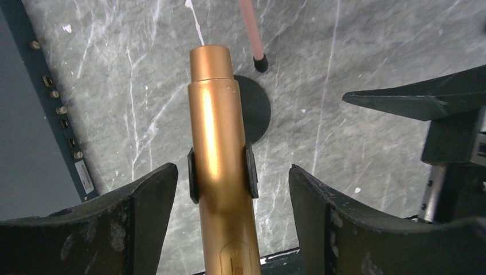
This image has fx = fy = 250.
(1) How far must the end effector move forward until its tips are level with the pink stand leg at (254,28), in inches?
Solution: Around 8.1 in forward.
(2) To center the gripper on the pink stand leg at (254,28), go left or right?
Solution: I'd say right.
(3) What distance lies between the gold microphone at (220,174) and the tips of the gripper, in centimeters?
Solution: 1.1 cm in a straight line.
